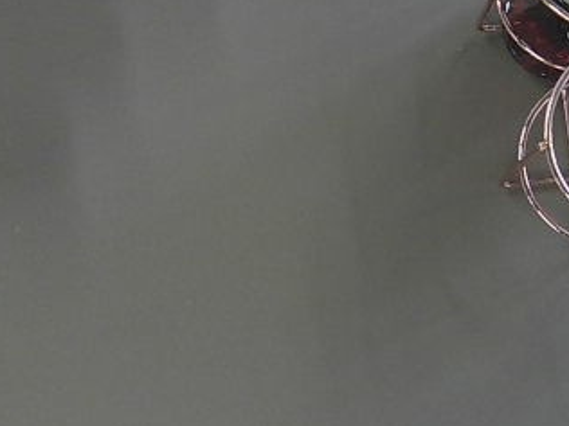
> Can you tell how far the point at (479, 18) is from the camera, in centimetres?
Approx. 45.3 centimetres
> Can you tell how far the point at (407, 69) is from the camera, in centimetres?
Approx. 46.1 centimetres
> Can you tell how far the point at (305, 27) is from the camera, in centimetres?
Approx. 46.9 centimetres
> Can you tell how far the point at (182, 124) is from the camera, in centimetres?
Approx. 46.8 centimetres
> Can you tell how far the point at (532, 268) is from the camera, in centimetres?
Approx. 44.3 centimetres
> Can you tell how far the point at (175, 191) is from the camera, in centimetres?
Approx. 46.4 centimetres
> dist the point at (182, 124) to the point at (305, 27), in centimetres?
Approx. 8.6 centimetres
> Estimate how far the point at (407, 69) lies from the point at (532, 268) in the physical scene. Give it in centimetres.
Approx. 13.0 centimetres
